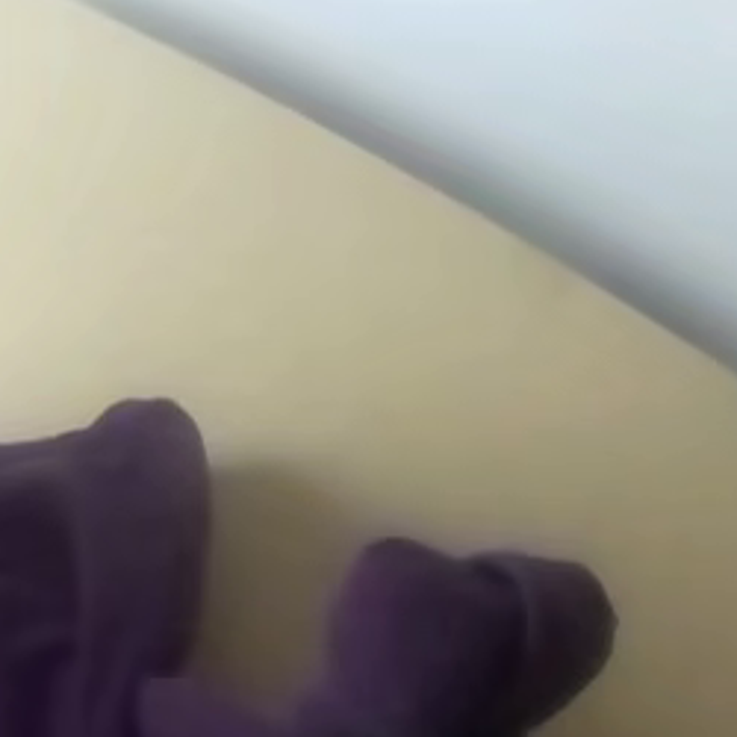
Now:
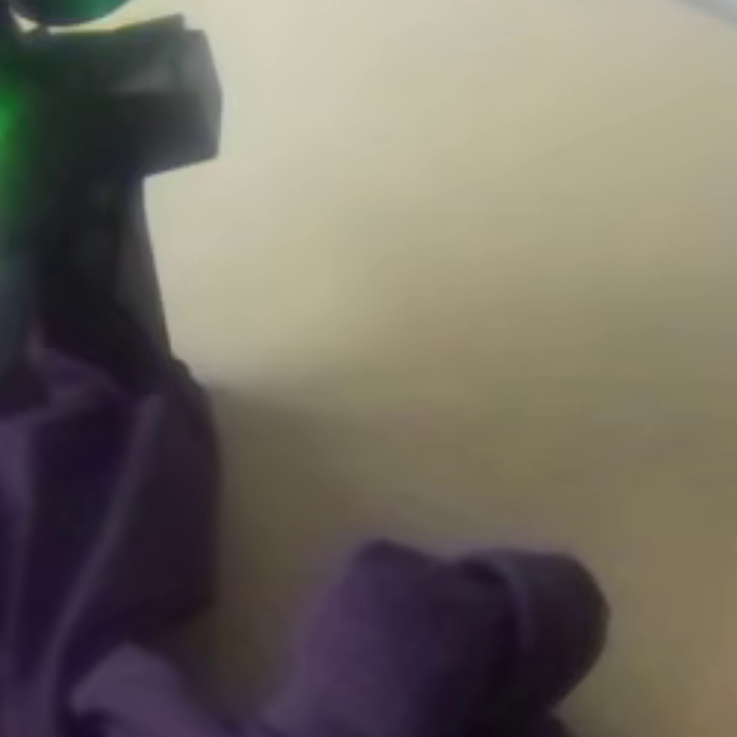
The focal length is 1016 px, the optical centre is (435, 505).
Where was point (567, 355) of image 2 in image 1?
out of view
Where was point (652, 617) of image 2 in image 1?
out of view
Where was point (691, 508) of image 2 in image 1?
out of view
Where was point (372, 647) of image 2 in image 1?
on the gripper
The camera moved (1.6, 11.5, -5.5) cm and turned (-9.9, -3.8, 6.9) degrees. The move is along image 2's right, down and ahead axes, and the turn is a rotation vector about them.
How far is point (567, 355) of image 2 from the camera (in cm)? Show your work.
Match in image 1: out of view, so can't triangulate
Estimated depth: about 42.5 cm
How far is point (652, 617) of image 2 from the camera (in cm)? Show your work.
Match in image 1: out of view, so can't triangulate
Estimated depth: about 37.9 cm
